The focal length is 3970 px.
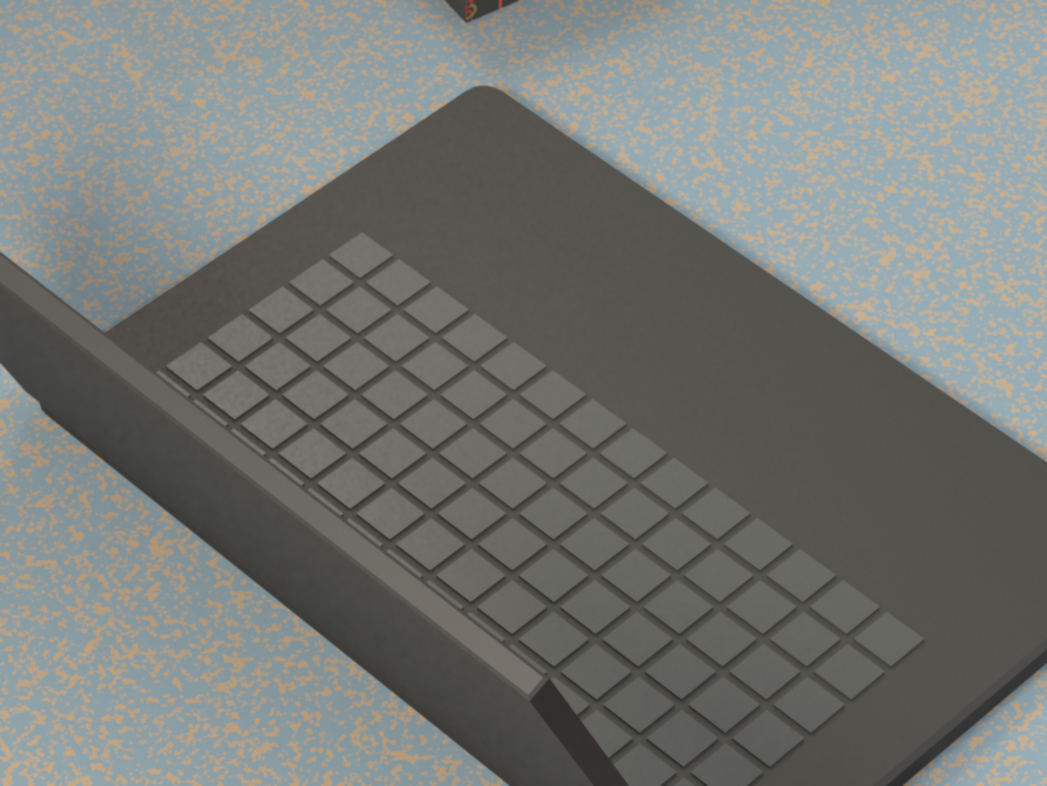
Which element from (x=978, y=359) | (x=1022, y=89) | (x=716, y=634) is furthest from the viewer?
(x=1022, y=89)

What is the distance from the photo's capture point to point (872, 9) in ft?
4.929

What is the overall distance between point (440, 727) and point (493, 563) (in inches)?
2.52

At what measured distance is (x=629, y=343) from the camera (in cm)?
136.6

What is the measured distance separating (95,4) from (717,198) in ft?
0.838

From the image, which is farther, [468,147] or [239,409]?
[468,147]

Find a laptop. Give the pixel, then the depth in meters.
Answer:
[570, 471], 1.326 meters

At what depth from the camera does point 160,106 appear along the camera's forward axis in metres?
1.467

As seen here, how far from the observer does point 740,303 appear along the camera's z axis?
1.379m

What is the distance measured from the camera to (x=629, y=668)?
126.8cm

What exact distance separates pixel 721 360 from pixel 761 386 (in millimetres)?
18

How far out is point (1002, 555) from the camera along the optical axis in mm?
1299

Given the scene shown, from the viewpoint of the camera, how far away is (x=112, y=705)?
1274 mm

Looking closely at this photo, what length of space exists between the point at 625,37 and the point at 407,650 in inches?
16.08

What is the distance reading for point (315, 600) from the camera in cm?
122.4

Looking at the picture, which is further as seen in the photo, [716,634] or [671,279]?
[671,279]

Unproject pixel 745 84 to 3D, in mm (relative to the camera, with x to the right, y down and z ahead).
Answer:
(82, -114, 1474)

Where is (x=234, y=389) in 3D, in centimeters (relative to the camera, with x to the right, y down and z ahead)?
(-9.8, -0.1, 135.0)
